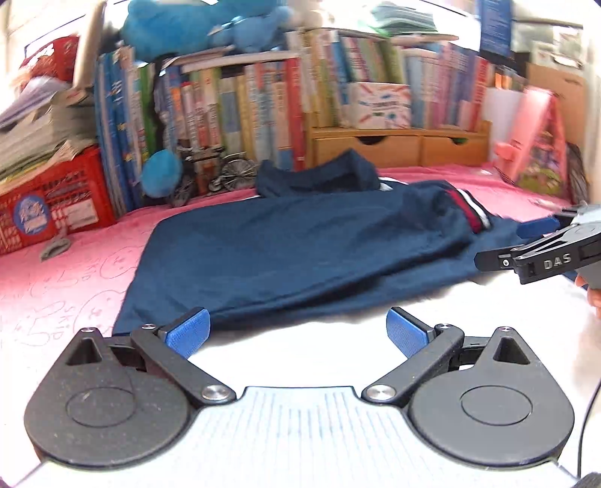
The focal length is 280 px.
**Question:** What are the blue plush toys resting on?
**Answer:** On top of the row of books

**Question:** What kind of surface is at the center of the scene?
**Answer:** It is a flat surface covered with pink and white cloth.

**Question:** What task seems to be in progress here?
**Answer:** Someone seems to be folding or handling a garment with hand-held grippers.

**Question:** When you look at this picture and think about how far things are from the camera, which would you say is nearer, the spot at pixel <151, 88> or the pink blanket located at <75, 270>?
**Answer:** the pink blanket located at <75, 270>

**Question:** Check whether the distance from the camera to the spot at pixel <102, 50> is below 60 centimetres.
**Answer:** yes

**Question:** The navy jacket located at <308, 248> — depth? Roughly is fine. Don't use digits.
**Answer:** twenty-seven centimetres

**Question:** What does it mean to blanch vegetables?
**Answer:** Boil briefly, then cool in ice water

